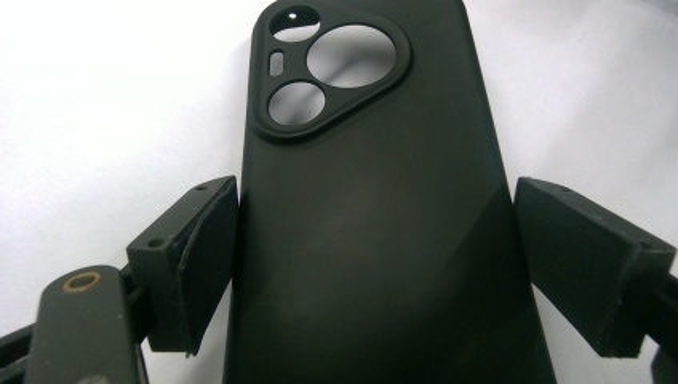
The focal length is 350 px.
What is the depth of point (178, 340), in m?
0.07
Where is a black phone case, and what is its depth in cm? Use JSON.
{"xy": [382, 296], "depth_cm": 8.0}
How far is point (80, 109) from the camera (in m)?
0.12
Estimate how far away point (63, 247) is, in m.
0.10
